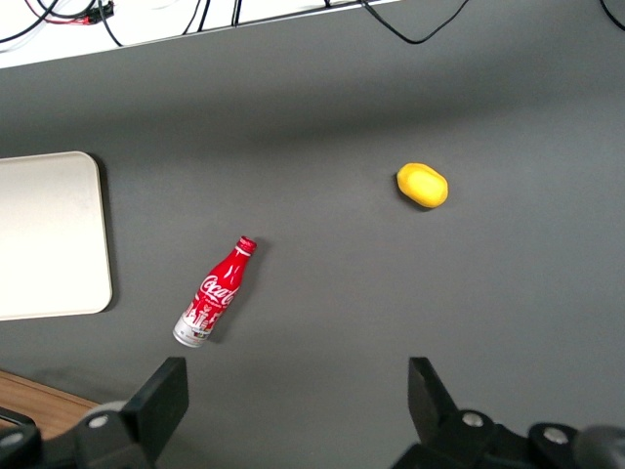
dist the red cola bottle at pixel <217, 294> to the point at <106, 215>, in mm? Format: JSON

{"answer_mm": 241}

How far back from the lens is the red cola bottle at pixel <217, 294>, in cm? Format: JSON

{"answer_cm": 57.2}

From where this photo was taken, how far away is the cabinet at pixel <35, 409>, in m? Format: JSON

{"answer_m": 0.581}

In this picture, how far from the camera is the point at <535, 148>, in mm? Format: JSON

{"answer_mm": 589}

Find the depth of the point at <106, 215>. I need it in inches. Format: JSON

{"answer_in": 24.6}

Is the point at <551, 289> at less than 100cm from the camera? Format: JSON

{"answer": true}

